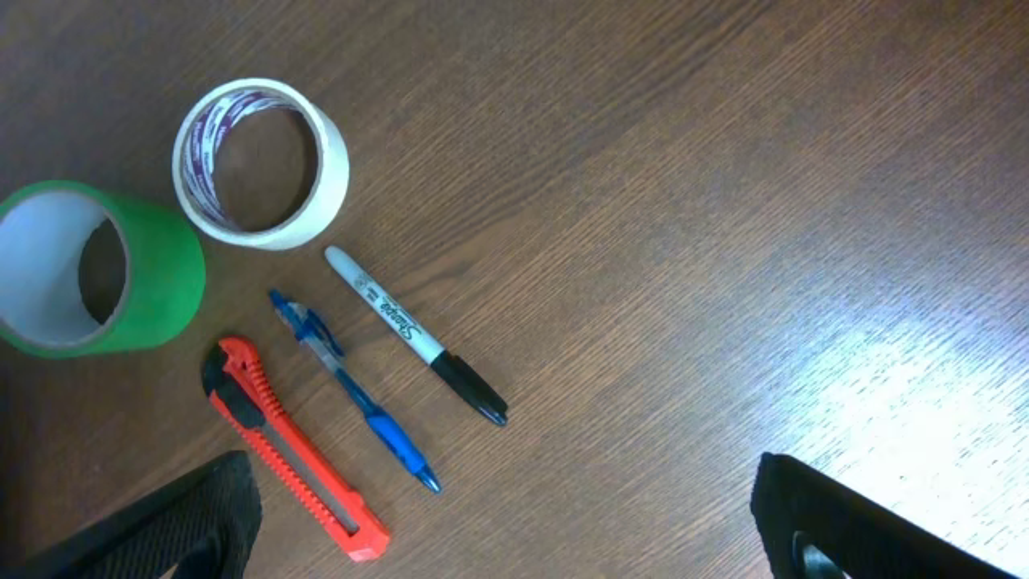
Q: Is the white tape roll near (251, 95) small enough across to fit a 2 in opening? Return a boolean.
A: false
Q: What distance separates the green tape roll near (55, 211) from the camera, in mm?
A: 276 mm
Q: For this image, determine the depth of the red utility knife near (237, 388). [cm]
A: 28.9 cm
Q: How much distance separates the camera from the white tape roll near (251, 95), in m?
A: 0.287 m
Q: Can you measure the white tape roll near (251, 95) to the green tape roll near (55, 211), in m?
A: 0.120 m
